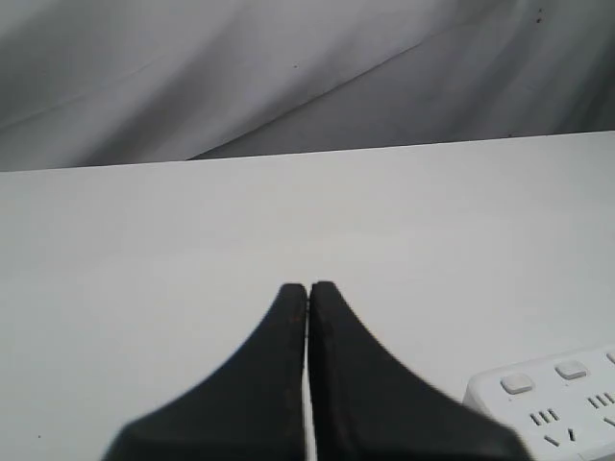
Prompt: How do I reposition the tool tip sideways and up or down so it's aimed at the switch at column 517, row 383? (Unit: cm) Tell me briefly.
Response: Roughly 12.5 centimetres right and 12.7 centimetres down.

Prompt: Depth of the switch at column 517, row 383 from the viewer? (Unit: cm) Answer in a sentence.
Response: It's roughly 28.6 centimetres from the lens.

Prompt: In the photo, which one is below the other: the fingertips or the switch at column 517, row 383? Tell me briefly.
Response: In the photo, the switch at column 517, row 383 is below the fingertips.

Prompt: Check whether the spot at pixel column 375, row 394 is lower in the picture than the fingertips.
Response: Yes.

